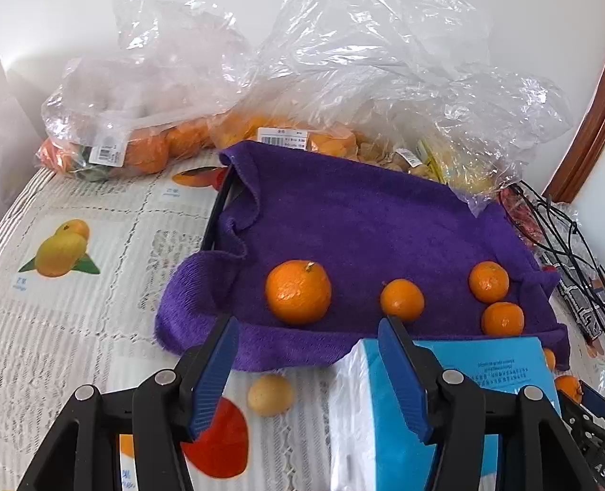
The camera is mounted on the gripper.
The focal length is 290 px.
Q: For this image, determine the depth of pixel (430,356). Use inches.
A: 3.3 inches
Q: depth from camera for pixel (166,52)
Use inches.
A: 6.6 inches
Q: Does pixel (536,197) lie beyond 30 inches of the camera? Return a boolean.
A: False
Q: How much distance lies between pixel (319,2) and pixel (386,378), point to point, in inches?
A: 9.5 inches
